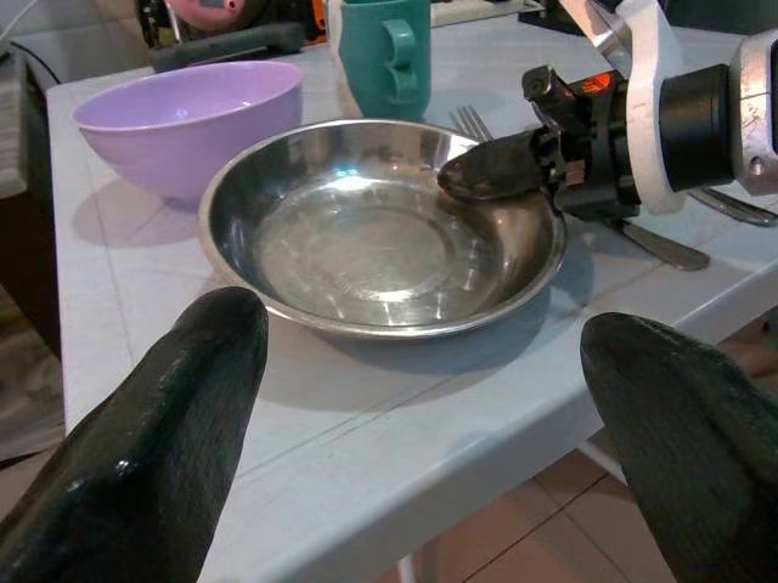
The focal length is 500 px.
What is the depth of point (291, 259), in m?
0.252
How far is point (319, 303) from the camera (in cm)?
23.0
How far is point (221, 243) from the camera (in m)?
0.218
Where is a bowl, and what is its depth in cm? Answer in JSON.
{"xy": [331, 219], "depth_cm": 27.5}
